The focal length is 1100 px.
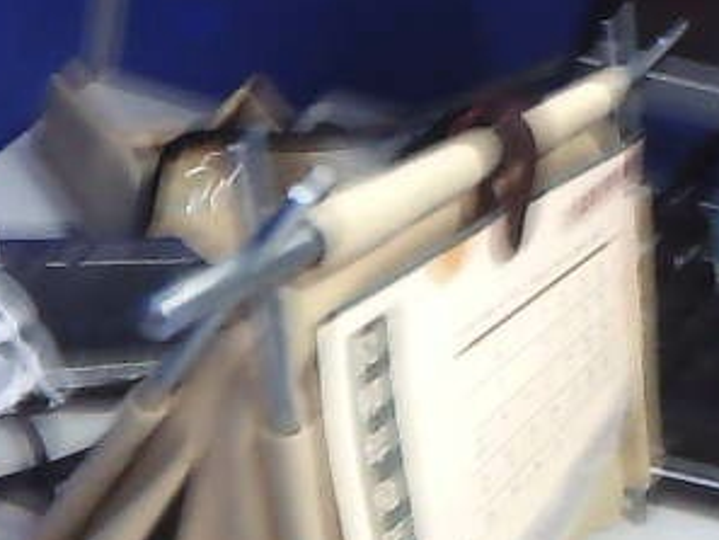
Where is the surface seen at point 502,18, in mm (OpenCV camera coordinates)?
(78, -138, 593)

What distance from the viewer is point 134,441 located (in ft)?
0.759

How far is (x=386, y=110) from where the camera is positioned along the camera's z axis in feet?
2.015

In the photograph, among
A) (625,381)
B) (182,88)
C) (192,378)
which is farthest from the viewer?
(182,88)

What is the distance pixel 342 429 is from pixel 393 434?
0.77 inches

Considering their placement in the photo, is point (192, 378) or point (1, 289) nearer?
point (192, 378)

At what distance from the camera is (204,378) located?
0.221 m

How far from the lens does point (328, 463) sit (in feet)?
0.742

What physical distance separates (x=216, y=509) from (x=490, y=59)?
0.429m

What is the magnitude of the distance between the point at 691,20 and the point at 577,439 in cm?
15.7

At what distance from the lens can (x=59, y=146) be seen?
50.7 cm

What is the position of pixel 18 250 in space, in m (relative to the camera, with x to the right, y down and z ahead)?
(-0.114, -0.007, 0.380)

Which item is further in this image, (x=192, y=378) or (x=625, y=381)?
(x=625, y=381)

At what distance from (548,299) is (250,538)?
4.72 inches

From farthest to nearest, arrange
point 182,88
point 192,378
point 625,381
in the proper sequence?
1. point 182,88
2. point 625,381
3. point 192,378

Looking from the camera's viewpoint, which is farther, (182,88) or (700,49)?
(182,88)

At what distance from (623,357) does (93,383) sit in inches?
7.08

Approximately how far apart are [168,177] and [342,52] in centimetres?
22.5

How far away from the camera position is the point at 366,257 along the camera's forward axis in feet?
0.762

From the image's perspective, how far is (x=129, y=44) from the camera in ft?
2.036

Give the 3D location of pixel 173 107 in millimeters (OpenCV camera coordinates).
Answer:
(-105, -92, 630)

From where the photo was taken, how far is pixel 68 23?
58.3 cm

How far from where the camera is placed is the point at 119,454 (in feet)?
0.767
